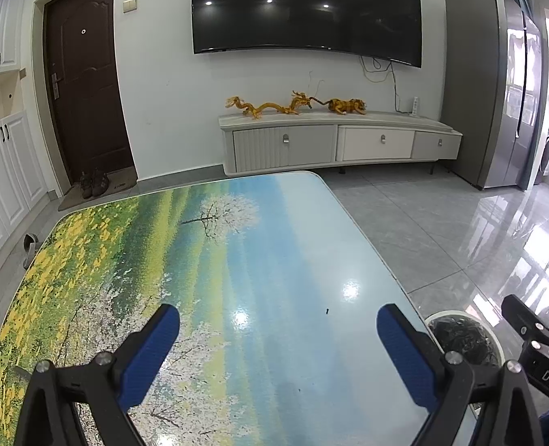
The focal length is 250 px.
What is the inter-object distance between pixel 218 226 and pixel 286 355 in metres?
0.218

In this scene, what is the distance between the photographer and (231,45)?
1102 mm

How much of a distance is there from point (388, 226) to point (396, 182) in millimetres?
553

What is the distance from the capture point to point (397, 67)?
1.406 meters

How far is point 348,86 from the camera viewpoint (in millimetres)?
1440

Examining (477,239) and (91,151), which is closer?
(477,239)

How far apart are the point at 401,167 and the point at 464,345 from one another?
1.625 meters

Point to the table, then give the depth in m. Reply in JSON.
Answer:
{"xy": [242, 265], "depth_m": 0.294}

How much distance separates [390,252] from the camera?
3.166ft

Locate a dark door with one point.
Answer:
(84, 95)

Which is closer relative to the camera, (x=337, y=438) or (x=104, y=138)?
(x=337, y=438)

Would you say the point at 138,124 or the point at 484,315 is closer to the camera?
the point at 484,315

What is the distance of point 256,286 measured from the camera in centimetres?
26.6

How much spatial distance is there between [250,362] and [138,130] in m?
1.554

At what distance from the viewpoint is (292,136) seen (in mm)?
1273

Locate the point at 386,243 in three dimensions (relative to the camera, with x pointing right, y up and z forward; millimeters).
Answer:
(496, -85, 1018)

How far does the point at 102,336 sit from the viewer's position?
20.4 centimetres

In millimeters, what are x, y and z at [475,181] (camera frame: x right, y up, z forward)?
(1614, 358, 1496)

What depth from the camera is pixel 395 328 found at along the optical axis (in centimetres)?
8.4
